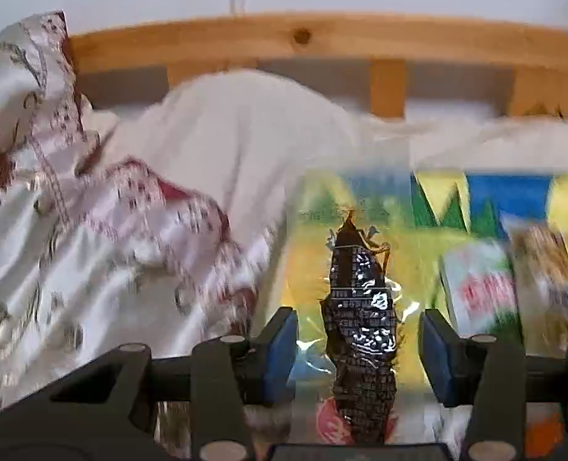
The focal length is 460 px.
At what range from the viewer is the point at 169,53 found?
0.548 meters

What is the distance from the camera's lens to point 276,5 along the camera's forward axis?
562 millimetres

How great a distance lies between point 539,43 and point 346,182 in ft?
1.027

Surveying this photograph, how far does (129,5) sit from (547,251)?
60.6 centimetres

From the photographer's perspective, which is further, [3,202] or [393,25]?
[393,25]

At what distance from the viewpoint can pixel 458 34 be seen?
0.491 m

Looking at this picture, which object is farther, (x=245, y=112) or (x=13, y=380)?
(x=245, y=112)

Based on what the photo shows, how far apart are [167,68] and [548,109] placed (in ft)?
1.672

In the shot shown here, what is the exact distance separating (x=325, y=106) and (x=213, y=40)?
16.9 cm

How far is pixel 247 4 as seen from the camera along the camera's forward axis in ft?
1.851

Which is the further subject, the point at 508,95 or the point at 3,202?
the point at 508,95

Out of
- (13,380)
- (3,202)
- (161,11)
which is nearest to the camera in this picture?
(13,380)

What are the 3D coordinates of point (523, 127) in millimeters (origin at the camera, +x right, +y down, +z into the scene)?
(285, -124, 488)

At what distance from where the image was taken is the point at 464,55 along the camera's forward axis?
50.3 centimetres

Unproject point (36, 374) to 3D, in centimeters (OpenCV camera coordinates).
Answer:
(-17.0, 9.6, 26.7)

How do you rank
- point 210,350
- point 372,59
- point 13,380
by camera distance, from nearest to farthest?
point 210,350 → point 13,380 → point 372,59

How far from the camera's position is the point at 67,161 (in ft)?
1.416

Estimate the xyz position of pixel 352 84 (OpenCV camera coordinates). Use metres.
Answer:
(0.084, -0.183, 0.553)

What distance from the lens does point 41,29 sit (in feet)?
1.569

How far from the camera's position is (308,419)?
0.290m

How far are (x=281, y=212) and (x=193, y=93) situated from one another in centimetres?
17.6

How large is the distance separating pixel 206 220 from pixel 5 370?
0.226 m

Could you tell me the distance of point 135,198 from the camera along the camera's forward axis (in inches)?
16.25
